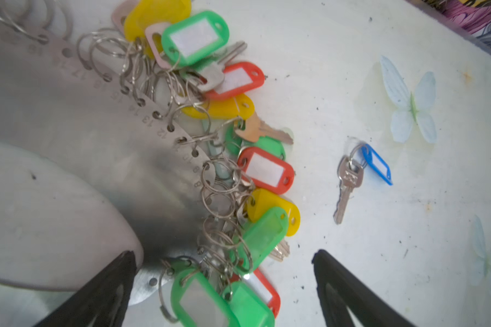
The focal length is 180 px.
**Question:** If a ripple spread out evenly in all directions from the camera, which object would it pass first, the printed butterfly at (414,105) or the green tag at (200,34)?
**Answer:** the green tag

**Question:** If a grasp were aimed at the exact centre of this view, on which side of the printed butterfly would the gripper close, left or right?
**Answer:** left

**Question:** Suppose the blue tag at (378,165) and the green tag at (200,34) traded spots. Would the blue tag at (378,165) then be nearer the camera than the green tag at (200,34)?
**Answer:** yes

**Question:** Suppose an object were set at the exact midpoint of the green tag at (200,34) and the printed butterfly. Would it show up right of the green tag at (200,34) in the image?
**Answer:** yes

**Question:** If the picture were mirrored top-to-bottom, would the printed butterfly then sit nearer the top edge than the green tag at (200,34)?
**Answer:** yes

